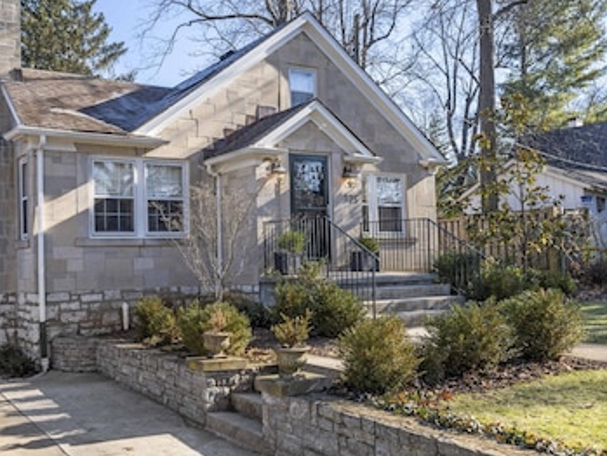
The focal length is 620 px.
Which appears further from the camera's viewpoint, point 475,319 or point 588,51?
point 588,51

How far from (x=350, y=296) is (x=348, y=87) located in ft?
21.8

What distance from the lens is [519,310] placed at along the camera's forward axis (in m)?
7.08

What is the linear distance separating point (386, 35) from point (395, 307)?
58.3 feet

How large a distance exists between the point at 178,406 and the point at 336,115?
307 inches

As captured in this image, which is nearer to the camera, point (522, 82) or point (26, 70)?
point (26, 70)

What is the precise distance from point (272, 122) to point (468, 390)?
7322 millimetres

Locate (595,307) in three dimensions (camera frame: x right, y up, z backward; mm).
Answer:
(5441, -1494, -12443)

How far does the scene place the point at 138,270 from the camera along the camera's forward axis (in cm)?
1115

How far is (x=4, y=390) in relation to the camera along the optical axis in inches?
344

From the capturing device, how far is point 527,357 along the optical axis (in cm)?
704

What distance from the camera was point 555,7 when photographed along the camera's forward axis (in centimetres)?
2388

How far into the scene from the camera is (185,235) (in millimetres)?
11673

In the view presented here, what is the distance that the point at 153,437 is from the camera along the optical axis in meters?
6.41

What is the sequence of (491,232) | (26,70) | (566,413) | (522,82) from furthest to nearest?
1. (522,82)
2. (26,70)
3. (491,232)
4. (566,413)

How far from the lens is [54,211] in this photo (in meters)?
10.2

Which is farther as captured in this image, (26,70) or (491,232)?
(26,70)

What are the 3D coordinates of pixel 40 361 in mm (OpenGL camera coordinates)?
(-4436, -2249, -10056)

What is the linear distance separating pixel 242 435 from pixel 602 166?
87.6 ft

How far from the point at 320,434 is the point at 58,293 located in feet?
21.9

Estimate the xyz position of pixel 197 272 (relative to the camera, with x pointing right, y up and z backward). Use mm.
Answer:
(-1838, -763, -10555)

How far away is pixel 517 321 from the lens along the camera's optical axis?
23.0 feet

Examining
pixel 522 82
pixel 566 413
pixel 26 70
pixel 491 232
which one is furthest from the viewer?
pixel 522 82
